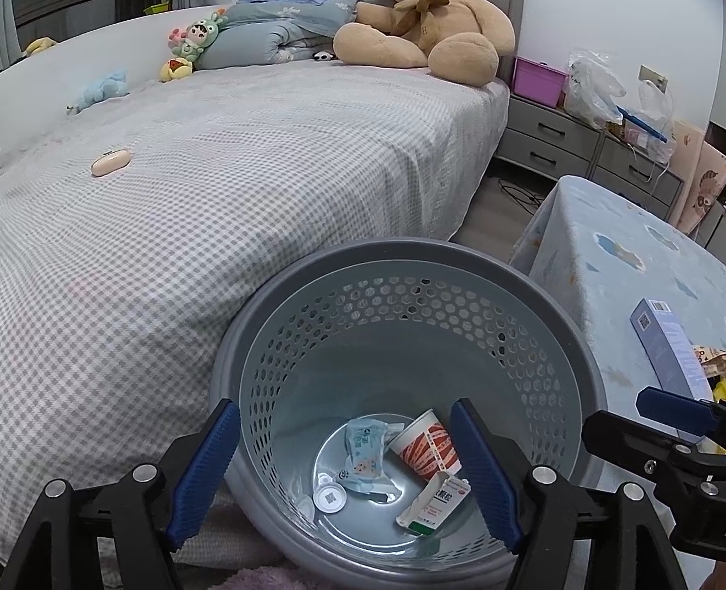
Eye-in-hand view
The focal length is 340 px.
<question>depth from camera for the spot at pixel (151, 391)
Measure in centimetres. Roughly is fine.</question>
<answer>Estimated at 16 centimeters.</answer>
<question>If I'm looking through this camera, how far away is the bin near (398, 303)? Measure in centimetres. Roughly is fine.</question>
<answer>32 centimeters from the camera.</answer>
